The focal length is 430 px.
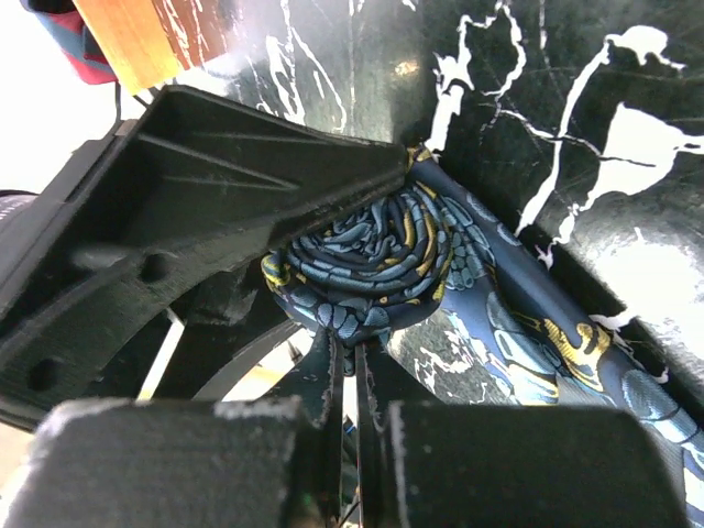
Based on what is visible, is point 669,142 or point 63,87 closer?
point 669,142

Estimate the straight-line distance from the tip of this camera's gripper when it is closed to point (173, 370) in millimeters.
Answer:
68

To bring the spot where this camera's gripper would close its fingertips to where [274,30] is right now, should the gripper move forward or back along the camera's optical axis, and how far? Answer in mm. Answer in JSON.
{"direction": "forward", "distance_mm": 27}

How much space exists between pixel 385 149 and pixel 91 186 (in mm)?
80

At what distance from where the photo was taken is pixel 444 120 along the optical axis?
0.119 metres

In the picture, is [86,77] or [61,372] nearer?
[61,372]

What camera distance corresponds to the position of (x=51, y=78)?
66.6cm

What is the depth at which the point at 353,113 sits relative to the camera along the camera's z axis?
161 mm

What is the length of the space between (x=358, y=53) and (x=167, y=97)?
61 mm

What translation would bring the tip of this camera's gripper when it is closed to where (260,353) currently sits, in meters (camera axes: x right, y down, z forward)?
(-0.035, 0.013, 0.017)

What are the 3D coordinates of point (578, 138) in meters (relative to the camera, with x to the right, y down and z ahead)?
(0.046, -0.027, 0.088)

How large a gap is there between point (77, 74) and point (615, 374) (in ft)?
1.385

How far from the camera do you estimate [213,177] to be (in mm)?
125

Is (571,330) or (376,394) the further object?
(571,330)

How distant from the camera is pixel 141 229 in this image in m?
0.113

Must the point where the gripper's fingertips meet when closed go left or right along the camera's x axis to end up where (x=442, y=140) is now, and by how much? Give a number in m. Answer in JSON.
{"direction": "right", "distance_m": 0.027}

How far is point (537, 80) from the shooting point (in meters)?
0.088

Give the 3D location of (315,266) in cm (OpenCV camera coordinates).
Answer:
(-1.2, -0.1, 12.7)

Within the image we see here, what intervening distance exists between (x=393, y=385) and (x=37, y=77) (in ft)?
2.678

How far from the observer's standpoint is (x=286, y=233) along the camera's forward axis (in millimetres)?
120

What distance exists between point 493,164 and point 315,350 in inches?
2.65

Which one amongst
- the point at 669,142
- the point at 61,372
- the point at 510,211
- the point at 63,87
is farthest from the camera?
the point at 63,87

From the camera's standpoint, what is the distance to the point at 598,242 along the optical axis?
0.324 feet

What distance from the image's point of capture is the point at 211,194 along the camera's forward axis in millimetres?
122

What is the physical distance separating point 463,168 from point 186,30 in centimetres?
25.2

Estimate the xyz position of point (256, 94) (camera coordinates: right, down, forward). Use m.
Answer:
(-0.055, -0.097, 0.239)

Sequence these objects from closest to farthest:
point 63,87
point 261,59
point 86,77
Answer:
point 261,59, point 86,77, point 63,87
